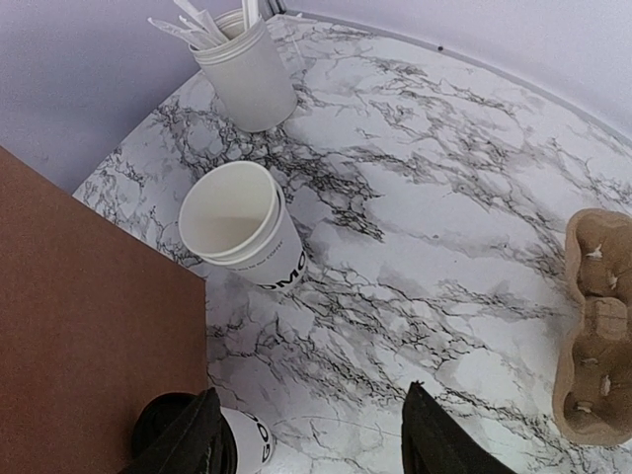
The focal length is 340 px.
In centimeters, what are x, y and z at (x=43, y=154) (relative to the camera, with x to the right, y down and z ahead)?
(-53.7, -16.2, 53.7)

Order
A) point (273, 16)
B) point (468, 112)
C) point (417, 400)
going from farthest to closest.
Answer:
point (273, 16), point (468, 112), point (417, 400)

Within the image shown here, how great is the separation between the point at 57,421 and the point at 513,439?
1.141ft

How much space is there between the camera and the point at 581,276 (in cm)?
26.2

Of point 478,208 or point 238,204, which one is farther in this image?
point 478,208

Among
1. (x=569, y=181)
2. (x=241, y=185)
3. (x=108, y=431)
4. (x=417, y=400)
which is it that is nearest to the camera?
(x=417, y=400)

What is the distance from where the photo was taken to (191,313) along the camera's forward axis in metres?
0.341

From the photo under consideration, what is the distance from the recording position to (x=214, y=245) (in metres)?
0.270

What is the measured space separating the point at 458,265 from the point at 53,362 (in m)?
0.348

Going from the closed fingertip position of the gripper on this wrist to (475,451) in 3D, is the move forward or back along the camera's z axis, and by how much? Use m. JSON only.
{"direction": "back", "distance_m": 0.036}

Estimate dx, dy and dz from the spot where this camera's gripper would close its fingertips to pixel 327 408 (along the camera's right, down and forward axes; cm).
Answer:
(1.7, 10.9, 19.3)

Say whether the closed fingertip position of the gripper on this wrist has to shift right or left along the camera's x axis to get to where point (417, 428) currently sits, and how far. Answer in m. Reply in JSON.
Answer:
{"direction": "right", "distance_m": 0.028}

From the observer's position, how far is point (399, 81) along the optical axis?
456mm

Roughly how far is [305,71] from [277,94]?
0.119m

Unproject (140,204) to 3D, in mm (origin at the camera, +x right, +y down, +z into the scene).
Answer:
(-264, -46, 494)

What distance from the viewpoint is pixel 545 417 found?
0.221 metres

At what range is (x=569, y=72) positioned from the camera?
33.8cm

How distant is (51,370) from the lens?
0.528ft

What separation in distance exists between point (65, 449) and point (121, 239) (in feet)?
0.576

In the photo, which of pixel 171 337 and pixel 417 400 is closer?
pixel 417 400

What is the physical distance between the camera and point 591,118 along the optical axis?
337 millimetres

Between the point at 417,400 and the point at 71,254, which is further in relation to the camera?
the point at 71,254

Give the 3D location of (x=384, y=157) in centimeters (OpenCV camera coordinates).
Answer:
(9.3, -9.3, 39.9)

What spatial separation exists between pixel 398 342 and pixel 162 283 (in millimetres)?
229

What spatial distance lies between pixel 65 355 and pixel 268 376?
195mm

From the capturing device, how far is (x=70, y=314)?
7.48 inches

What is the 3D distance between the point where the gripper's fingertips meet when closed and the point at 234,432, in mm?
154
